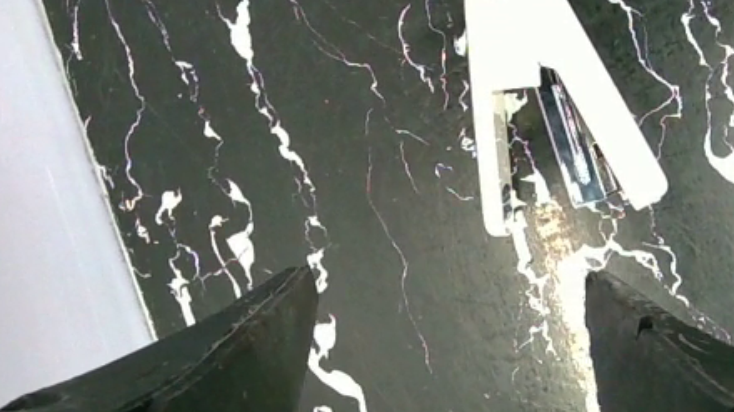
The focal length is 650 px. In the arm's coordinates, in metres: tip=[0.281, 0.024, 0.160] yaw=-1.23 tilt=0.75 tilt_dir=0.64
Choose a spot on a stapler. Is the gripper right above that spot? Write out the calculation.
Stapler: at (527, 42)
Where the gripper would land: (538, 191)
Gap right in the image ~ -0.001 m
Gap up in the image ~ 0.064 m
Image right, in the arm's axes = (cos(yaw), sin(yaw)) = (cos(-1.23), sin(-1.23)) = (0.334, -0.942)
Image up, in the arm's axes = (-sin(yaw), cos(yaw)) = (0.942, 0.334)
Move = gap right * image right + gap up * image up = -0.001 * (0.334, -0.942) + 0.064 * (0.942, 0.334) = (0.060, 0.022) m
New position = tip + move = (0.281, 0.024) + (0.060, 0.022) = (0.341, 0.046) m
Distance to move = sqrt(0.060**2 + 0.022**2) = 0.064 m
Lined up (within 0.02 m)? 0.064 >= 0.02, so no
